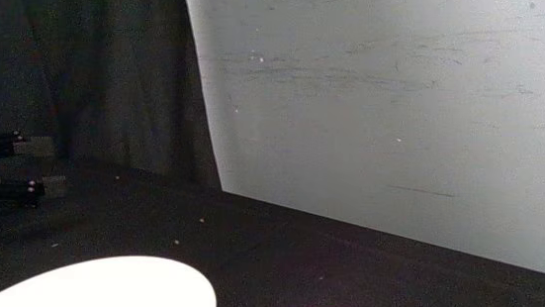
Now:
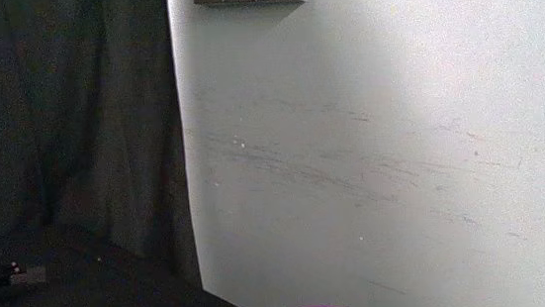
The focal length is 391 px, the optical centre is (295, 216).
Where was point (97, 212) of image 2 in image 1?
[114, 146]
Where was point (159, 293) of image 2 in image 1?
[181, 197]
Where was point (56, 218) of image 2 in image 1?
[73, 153]
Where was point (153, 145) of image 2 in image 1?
[166, 69]
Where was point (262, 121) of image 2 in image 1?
[280, 26]
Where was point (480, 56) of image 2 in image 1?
out of view
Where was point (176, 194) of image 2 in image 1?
[194, 121]
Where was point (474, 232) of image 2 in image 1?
[533, 105]
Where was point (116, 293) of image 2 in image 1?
[134, 200]
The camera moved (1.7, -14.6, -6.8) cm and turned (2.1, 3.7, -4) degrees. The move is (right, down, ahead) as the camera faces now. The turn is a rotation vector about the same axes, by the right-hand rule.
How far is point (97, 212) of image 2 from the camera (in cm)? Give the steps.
Same point in image 1: (114, 146)
Lens distortion: small
Corrected for the turn = (114, 146) rotated by (-2.1, -3.7, 4) degrees = (89, 145)
Parallax in y = 145 - 212 = -67 px
Pixels from centre = 145 - 216 = -71 px
Depth = (focal length × move down - pixels from centre × move ahead) / parallax = (391 × (-14.6) - (-71) × (-6.8)) / (-67) = (-5708.6 - 482.8) / (-67) = -6191.4 / (-67) = 92.4 cm
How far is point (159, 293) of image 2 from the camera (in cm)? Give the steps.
Same point in image 1: (181, 197)
Lens distortion: small
Corrected for the turn = (181, 197) rotated by (-2.1, -3.7, 4) degrees = (154, 202)
Parallax in y = 202 - 293 = -91 px
Pixels from centre = 202 - 216 = -14 px
Depth = (focal length × move down - pixels from centre × move ahead) / parallax = (391 × (-14.6) - (-14) × (-6.8)) / (-91) = (-5708.6 - 95.2) / (-91) = -5803.8 / (-91) = 63.8 cm
